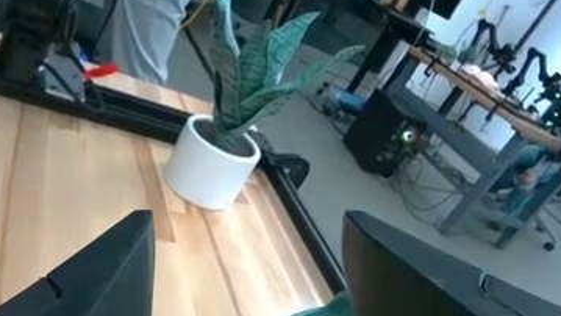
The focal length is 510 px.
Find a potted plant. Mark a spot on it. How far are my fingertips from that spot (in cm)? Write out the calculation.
Where the fingertips would meet: at (262, 229), depth ~ 10.9 cm
Potted plant: at (217, 152), depth ~ 56.5 cm
Forward = object depth - fingertip depth = 56.5 - 10.9 = 45.6 cm
Right of the fingertips ~ -0.5 cm
Down from the fingertips ~ -0.8 cm
Distance = sqrt(forward**2 + right**2 + down**2) = sqrt(45.6**2 + (-0.5)**2 + (-0.8)**2) = 45.6 cm
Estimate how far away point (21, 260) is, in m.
0.405
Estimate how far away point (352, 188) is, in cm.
321.9
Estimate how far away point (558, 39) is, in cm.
386.8
